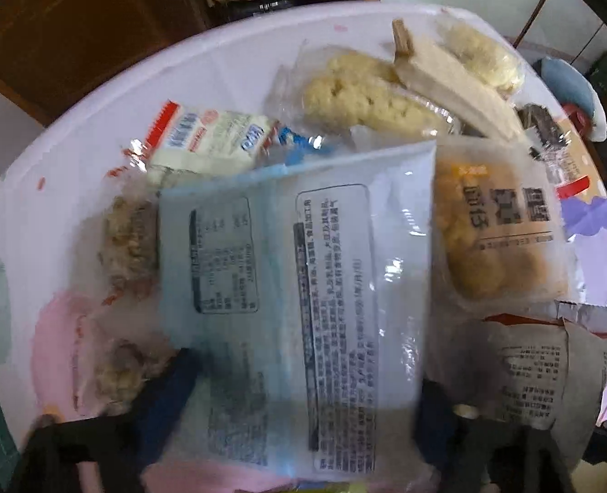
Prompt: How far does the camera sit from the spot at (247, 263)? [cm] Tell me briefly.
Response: Somewhere near 9.8 centimeters.

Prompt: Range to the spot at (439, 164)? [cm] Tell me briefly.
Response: About 10.7 centimeters.

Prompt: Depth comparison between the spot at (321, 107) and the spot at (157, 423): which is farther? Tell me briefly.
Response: the spot at (321, 107)

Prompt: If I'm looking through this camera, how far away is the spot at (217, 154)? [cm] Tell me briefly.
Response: Somewhere near 13.8 centimeters.

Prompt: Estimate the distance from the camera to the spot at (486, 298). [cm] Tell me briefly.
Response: 10.1 centimeters, roughly.

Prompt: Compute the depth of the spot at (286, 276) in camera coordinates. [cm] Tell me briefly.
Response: Roughly 9.3 centimeters from the viewpoint.

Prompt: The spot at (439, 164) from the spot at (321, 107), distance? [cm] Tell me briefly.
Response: 6.5 centimeters or so.

